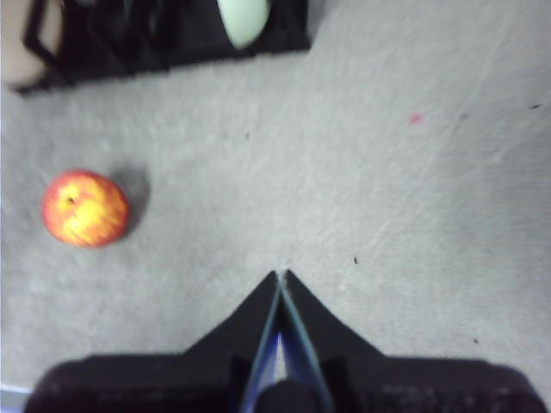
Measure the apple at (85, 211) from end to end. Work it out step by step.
Physical span ≈ 7.2 cm
Opposite edges: (85, 170), (85, 246)
Span in the image = 246 - 170 = 76 px
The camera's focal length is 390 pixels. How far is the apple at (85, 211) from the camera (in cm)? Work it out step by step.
Distance from the camera = focal length × physical span / span in the image = 390 × 7.2 / 76 = 36.9 cm
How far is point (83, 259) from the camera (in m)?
0.42
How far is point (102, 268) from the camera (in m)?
0.41
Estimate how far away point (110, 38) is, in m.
0.43
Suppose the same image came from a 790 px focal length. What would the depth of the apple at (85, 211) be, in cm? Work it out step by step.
Distance from the camera = focal length × physical span / span in the image = 790 × 7.2 / 76 = 74.8 cm
